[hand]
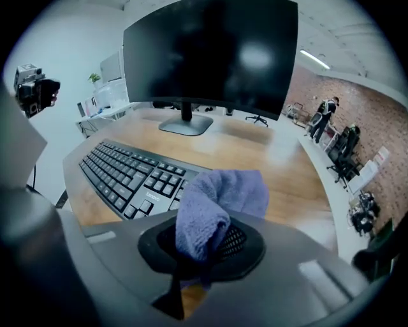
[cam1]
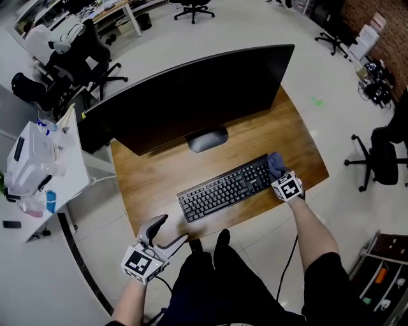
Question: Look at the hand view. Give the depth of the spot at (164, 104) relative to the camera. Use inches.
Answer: 79.5 inches

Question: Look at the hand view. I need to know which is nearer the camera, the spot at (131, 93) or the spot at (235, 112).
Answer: the spot at (131, 93)

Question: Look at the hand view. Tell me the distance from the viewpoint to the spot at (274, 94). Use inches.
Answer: 7.1 inches

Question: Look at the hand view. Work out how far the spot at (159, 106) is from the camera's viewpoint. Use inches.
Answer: 79.5 inches

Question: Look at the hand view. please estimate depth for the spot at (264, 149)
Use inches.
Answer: 10.4 inches

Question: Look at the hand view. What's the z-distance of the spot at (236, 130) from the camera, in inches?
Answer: 13.5 inches

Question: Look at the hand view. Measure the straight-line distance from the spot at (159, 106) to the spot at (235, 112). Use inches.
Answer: 91.1 inches

